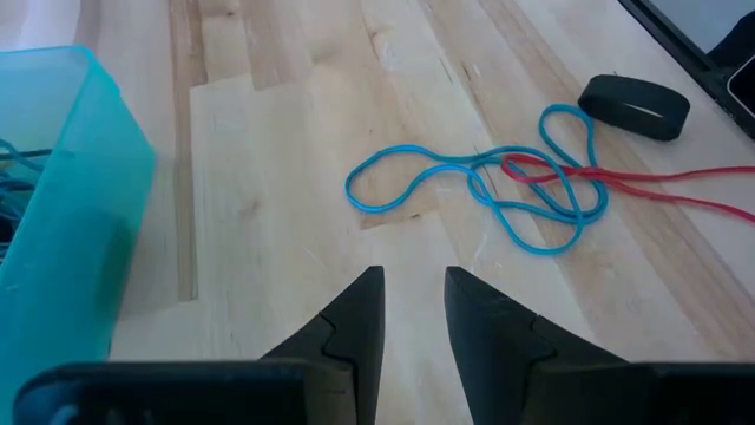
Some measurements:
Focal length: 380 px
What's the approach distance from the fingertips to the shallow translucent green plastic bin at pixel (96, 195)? 7.3 centimetres in the pointing direction.
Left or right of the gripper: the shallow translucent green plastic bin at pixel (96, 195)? Left, judging by the image.
